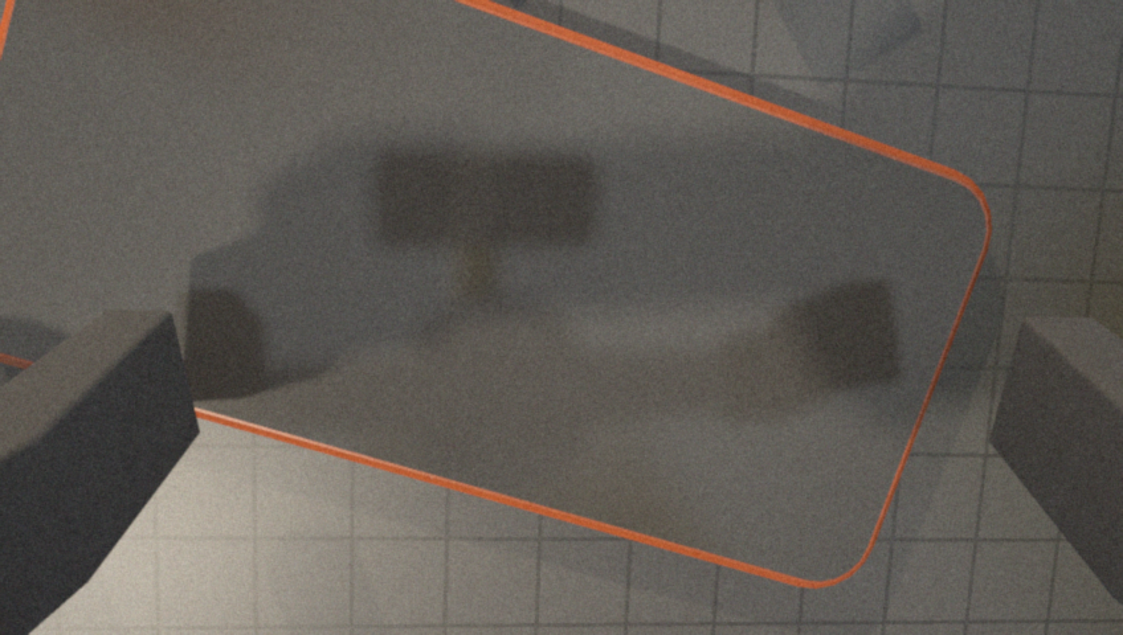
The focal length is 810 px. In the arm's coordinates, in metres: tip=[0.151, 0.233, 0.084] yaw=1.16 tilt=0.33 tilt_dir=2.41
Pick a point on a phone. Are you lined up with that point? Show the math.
Phone: at (491, 259)
Spot straight below the gripper: (578, 356)
Error right in the picture ~ -0.013 m
Error up in the picture ~ 0.015 m
Picture right, in the arm's axes = (cos(yaw), sin(yaw)) = (cos(1.16), sin(1.16)) = (0.399, 0.917)
Picture up, in the arm's axes = (-sin(yaw), cos(yaw)) = (-0.917, 0.399)
Move = error right * picture right + error up * picture up = -0.013 * (0.399, 0.917) + 0.015 * (-0.917, 0.399) = (-0.019, -0.006) m
Goal = tip + move = (0.151, 0.233) + (-0.019, -0.006) = (0.132, 0.227) m
Length of the move = sqrt((-0.019)**2 + (-0.006)**2) = 0.01992 m
Lined up (within 0.02 m)? 0.01992 < 0.02, so yes
